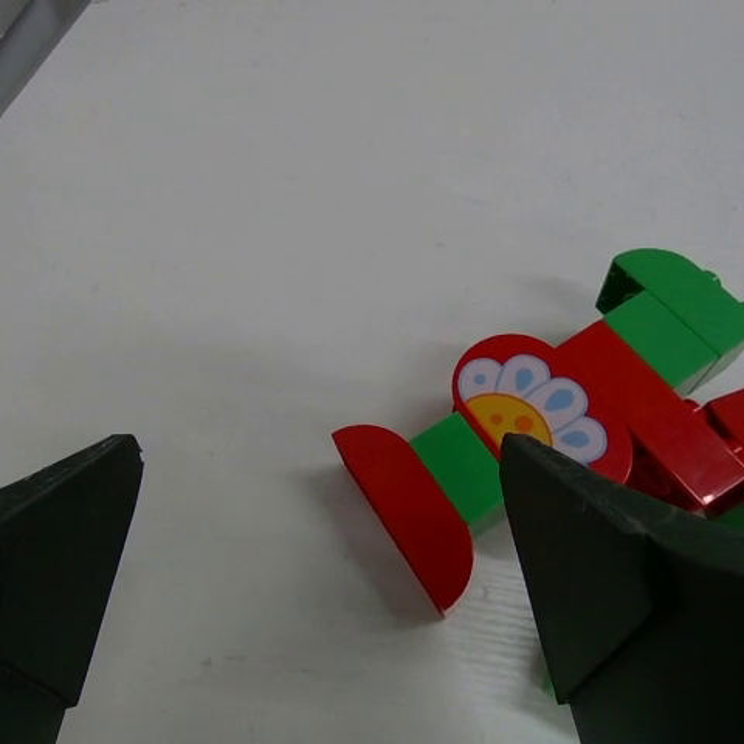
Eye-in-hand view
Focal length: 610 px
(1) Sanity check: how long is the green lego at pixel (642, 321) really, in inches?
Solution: 1.3
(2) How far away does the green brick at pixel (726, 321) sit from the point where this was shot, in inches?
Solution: 7.5
